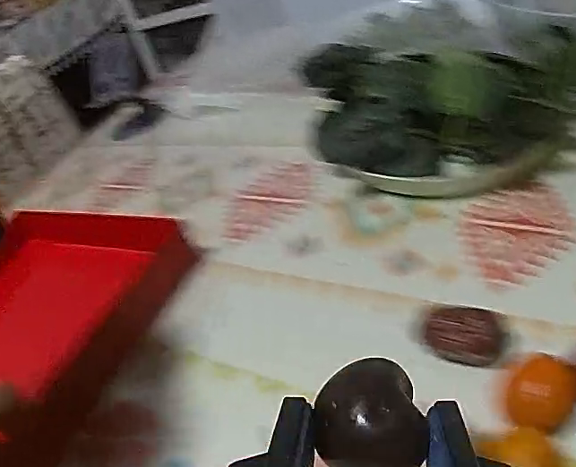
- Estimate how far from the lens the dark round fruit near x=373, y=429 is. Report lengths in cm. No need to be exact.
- Somewhere near 11 cm.
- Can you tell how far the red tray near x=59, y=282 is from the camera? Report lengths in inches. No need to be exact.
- The depth is 17 in.
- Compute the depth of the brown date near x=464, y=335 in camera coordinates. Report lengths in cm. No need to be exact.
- It's 23 cm away.
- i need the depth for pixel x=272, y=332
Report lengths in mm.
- That's 304 mm.
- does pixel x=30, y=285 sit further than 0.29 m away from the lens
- yes
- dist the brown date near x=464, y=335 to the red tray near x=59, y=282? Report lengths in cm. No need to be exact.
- roughly 32 cm
